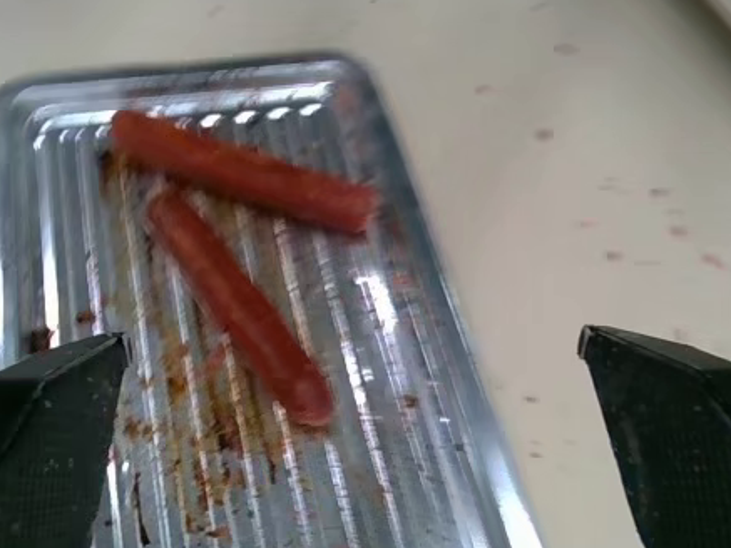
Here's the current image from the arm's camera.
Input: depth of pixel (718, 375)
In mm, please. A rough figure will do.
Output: 77 mm
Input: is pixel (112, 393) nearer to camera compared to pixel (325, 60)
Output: yes
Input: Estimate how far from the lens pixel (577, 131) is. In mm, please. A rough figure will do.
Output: 266 mm
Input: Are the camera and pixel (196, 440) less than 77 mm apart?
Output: no
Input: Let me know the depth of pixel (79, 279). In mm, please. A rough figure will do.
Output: 198 mm
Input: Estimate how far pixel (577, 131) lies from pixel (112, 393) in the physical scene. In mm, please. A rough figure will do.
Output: 223 mm
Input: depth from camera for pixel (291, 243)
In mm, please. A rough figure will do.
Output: 216 mm
